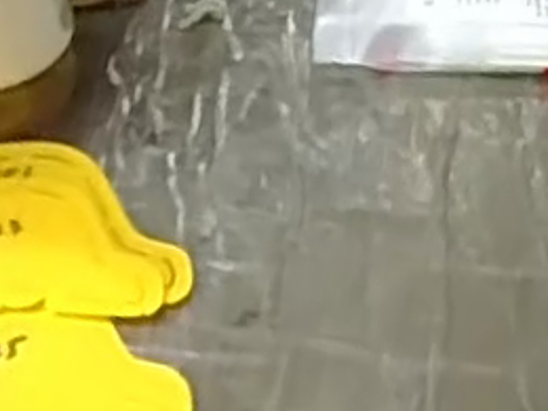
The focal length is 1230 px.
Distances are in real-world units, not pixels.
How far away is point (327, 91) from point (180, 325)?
148 millimetres

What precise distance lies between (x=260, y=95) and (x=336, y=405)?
17.5 centimetres

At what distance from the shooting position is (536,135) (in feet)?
1.86

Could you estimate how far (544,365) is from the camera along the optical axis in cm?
48.5

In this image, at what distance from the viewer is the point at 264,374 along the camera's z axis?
490mm

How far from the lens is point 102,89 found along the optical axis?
60.0 cm

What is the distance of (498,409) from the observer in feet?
1.55

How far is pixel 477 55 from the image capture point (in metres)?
0.59

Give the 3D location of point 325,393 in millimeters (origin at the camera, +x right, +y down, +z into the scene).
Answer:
(20, 72, 482)

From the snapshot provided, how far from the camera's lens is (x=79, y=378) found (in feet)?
1.61

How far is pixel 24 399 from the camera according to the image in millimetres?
486

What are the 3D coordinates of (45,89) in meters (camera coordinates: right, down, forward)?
(-0.105, -0.054, 0.594)

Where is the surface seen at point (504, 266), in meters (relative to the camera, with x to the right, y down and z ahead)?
(0.098, 0.026, 0.519)

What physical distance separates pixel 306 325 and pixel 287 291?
0.064ft

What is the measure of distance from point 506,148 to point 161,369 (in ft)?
0.62

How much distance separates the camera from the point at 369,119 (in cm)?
58.1

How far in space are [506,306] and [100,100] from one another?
0.718ft

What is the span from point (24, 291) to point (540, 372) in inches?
8.27
